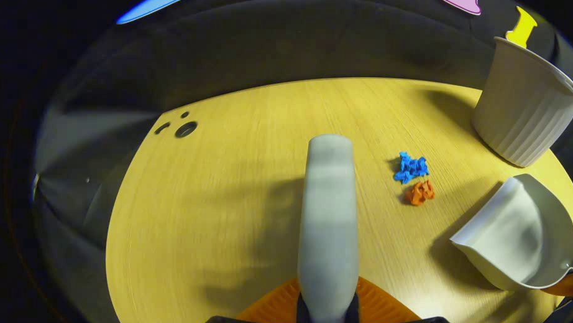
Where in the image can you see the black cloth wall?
[301,41]

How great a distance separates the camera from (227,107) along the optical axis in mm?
432

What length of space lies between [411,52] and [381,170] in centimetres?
37.4

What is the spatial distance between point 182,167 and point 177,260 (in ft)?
0.60

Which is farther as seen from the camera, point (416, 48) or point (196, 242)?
point (416, 48)

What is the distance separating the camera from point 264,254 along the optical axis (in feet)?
0.64

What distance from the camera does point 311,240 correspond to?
0.11m

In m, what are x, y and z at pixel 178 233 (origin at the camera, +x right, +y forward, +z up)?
(-0.159, 0.237, -0.106)

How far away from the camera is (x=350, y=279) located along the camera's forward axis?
0.09 m

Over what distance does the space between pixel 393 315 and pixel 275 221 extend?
0.574ft

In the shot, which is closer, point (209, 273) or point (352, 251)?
point (352, 251)

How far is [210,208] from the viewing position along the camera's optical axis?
0.25 metres

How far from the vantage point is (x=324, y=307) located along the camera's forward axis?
0.08m

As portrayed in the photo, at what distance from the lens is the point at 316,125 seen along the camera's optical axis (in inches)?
13.08

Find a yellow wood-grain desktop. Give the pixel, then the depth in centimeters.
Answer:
[226, 208], 24.9 centimeters

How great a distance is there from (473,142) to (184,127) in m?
0.61

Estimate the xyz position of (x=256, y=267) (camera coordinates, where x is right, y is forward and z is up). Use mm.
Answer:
(-38, 188, -128)

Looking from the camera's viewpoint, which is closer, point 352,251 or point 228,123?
point 352,251

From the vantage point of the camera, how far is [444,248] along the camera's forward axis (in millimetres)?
153
